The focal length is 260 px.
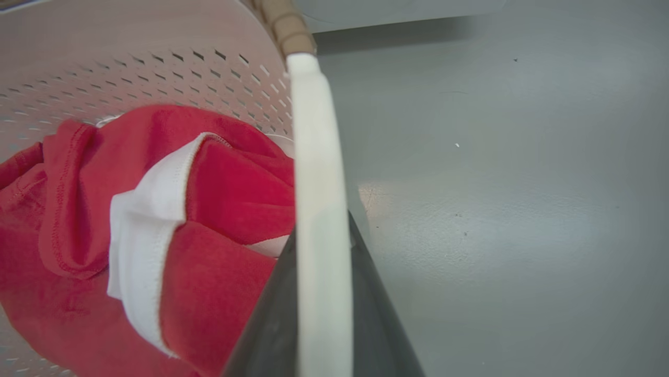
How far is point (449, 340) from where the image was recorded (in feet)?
0.629

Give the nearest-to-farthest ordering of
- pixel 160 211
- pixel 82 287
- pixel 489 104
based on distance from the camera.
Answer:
1. pixel 160 211
2. pixel 82 287
3. pixel 489 104

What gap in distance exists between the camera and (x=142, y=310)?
0.327ft

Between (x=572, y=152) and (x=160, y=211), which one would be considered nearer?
(x=160, y=211)

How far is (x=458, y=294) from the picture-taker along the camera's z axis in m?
0.194

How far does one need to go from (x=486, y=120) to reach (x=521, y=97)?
3.3 cm

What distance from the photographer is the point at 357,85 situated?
0.224m

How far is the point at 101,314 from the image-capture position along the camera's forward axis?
15.1 cm

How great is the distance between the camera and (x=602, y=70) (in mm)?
190

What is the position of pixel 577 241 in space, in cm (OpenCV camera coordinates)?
(17.9, 2.5, 18.3)

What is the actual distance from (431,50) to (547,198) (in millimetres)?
151

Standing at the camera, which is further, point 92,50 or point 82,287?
point 82,287

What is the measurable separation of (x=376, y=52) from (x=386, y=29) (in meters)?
0.023

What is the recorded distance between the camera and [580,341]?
6.92 inches

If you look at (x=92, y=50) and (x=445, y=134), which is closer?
(x=92, y=50)

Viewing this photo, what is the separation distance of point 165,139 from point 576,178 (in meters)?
0.299

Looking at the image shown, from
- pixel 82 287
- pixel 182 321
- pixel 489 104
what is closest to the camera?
pixel 182 321

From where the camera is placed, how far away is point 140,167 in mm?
163

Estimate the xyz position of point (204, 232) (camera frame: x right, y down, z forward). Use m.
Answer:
(-0.062, 0.012, 0.121)

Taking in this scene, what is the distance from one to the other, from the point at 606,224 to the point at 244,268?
250mm

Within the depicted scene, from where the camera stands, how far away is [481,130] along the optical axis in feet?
0.665

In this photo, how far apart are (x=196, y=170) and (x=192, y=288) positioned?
6.3 cm

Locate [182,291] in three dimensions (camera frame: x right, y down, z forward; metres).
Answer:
(-0.063, 0.035, 0.105)
